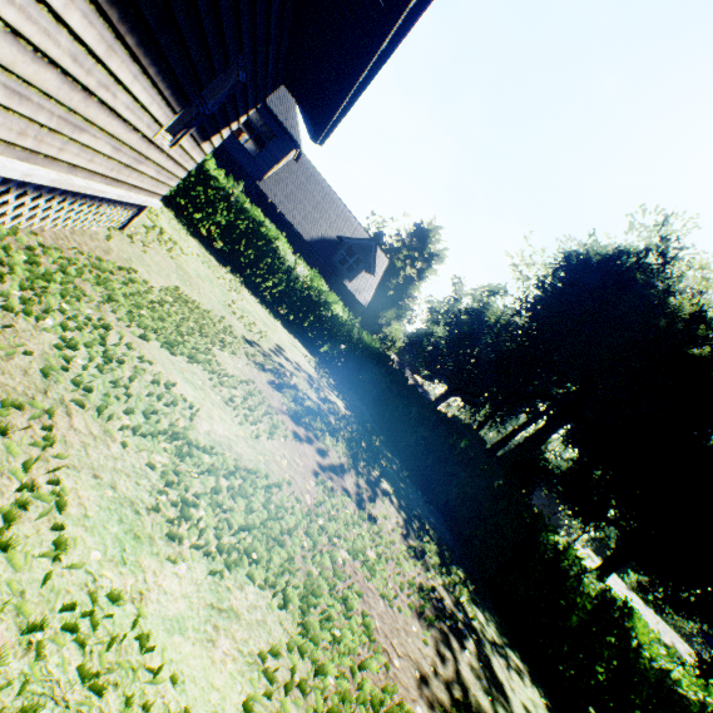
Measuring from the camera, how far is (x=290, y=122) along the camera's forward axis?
23.8 m

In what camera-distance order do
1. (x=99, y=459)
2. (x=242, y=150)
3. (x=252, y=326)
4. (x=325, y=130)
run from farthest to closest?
(x=242, y=150)
(x=252, y=326)
(x=325, y=130)
(x=99, y=459)

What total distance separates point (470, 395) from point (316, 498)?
69.5m

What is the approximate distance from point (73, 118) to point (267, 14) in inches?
108

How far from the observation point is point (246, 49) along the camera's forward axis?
4971mm

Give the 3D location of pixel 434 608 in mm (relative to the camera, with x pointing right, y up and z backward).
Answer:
(1143, -3740, -6167)

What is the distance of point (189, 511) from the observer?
10.8 feet

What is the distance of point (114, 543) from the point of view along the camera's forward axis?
2.59 m

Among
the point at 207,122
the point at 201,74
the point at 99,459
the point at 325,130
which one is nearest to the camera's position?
the point at 99,459

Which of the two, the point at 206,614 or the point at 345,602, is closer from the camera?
the point at 206,614

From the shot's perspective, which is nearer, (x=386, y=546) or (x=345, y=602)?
(x=345, y=602)

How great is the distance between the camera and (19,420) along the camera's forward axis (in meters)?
2.62

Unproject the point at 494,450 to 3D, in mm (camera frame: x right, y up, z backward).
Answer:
(10932, -7428, -32619)

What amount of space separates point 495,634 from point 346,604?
5.41 m

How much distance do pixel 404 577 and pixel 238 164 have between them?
79.4ft

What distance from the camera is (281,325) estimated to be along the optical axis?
15.3 meters

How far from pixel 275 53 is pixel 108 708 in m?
7.46

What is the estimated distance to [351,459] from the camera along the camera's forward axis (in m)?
8.62

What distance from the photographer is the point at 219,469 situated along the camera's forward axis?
13.5 feet

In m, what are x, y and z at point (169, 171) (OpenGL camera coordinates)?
(-3.27, 3.25, -6.80)

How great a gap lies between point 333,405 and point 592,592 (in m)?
7.37

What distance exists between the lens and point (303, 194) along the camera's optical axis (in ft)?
88.6

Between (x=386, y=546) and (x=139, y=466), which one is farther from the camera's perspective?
(x=386, y=546)
